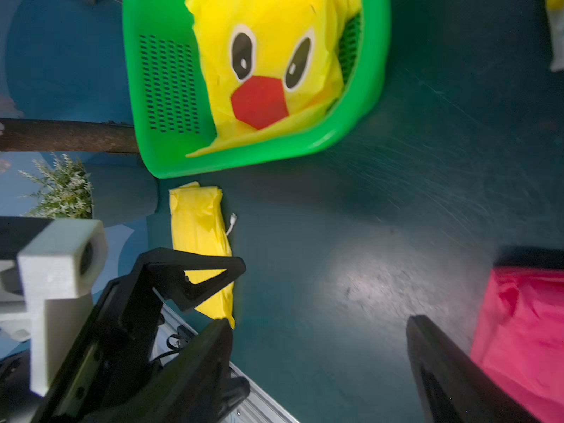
<question>Looking through the gripper camera, what's the vertical distance between the gripper's aim line and the bright green perforated plastic basket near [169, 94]?
[1] up: 2.6 in
[2] down: 2.6 in</question>
<answer>1</answer>
<question>Figure out the distance from the fingertips to the yellow sheet near [197, 222].
[1] 8.8 in
[2] 4.9 in
[3] 2.7 in
[4] 15.8 in</question>
<answer>4</answer>
<question>How far am I from the red sheet near [563, 339], measured at the fingertips?
[1] 7.2 in
[2] 10.1 in</question>
<answer>1</answer>
